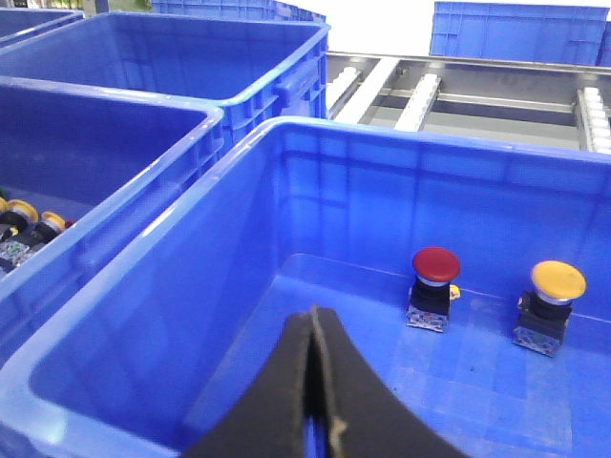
Q: Distance of point (596, 207) relative to point (399, 383)? (Unit: centimeters) No need to be exact.
A: approximately 20 centimeters
Q: Give a pixel on a red button, and its distance along the optical axis in centimeters. Answer "N/A" if you can't see it.
A: (434, 287), 37 centimeters
Q: From this vantage point, how far off is point (18, 315)? (Unit: centimeters) No need to be exact.
A: approximately 26 centimeters
